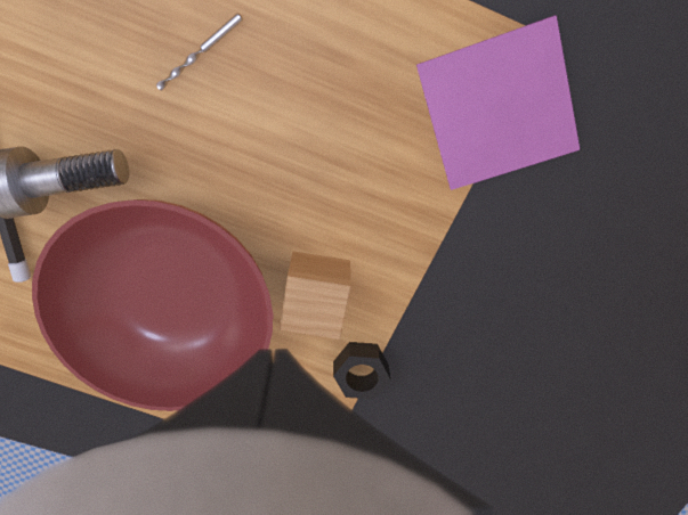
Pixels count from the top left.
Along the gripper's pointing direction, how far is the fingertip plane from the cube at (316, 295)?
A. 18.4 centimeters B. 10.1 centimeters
A
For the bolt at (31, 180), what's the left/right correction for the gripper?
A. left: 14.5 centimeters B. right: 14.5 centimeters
A
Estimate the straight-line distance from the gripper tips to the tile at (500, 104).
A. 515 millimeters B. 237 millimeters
B
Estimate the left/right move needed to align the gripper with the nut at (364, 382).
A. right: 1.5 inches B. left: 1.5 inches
A
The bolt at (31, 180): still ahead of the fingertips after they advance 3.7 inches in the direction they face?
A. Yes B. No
A
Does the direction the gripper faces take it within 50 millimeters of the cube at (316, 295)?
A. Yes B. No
B
